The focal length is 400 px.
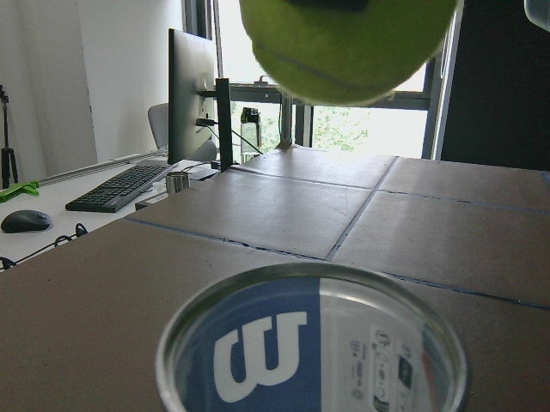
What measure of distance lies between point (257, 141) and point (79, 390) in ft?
3.755

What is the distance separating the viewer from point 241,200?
86.0 cm

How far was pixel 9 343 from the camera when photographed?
416 mm

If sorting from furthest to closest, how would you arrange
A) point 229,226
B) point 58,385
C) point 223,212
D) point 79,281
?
1. point 223,212
2. point 229,226
3. point 79,281
4. point 58,385

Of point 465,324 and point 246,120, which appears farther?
point 246,120

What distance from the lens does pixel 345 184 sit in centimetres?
98.4

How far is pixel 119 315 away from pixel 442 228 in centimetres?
55.9

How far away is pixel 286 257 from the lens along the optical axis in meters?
0.609

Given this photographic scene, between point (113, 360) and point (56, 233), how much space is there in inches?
25.51

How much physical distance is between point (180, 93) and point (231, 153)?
0.995 ft

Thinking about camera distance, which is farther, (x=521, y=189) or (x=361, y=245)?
(x=521, y=189)

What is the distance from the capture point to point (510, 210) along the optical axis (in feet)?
2.705

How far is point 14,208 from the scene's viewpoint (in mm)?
1090

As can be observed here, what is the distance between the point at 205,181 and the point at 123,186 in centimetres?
37.0

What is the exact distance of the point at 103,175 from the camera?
1411 mm

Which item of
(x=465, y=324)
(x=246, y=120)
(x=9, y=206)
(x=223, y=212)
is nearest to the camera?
(x=465, y=324)

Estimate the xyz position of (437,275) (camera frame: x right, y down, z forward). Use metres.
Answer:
(0.229, 0.096, 0.563)

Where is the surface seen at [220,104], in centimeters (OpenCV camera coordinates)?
(-16.8, -31.8, 122.0)

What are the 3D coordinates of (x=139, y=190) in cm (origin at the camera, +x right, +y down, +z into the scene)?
(-40.8, -5.5, 120.2)

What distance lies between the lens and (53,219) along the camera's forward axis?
1015 mm

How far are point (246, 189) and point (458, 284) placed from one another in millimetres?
531

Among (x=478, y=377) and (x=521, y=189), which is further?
(x=521, y=189)

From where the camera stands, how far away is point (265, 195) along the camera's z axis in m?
0.900
